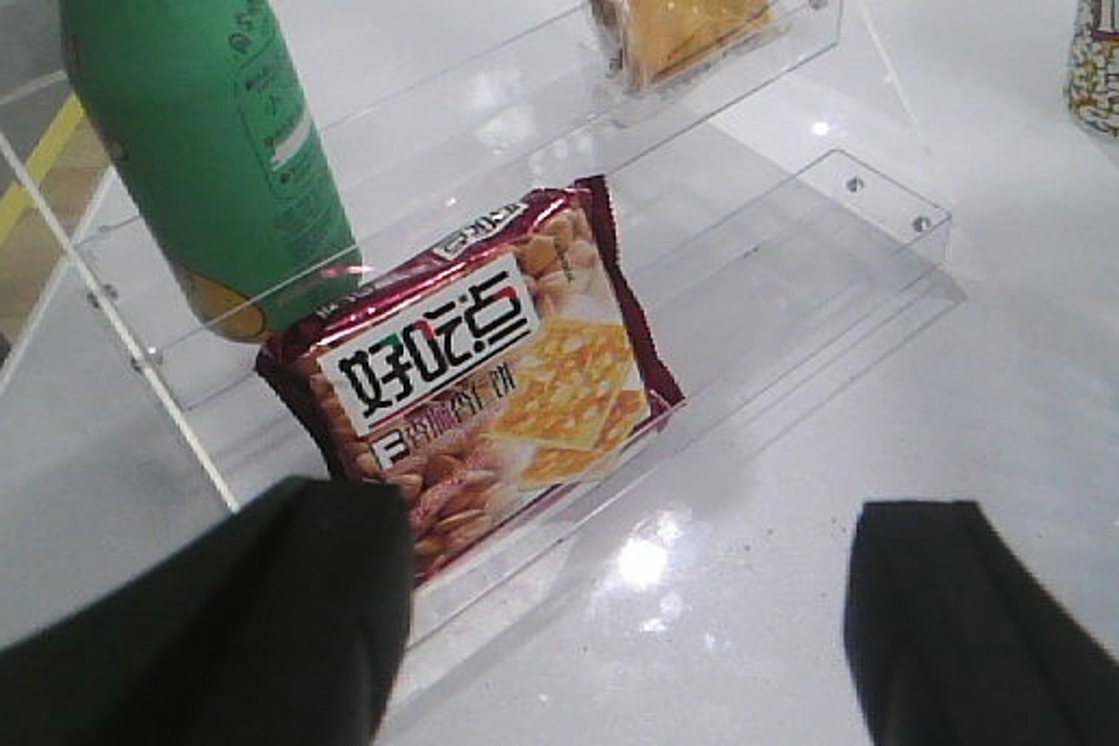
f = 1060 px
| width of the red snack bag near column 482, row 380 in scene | 0.136 meters |
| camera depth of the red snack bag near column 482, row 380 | 0.396 meters |
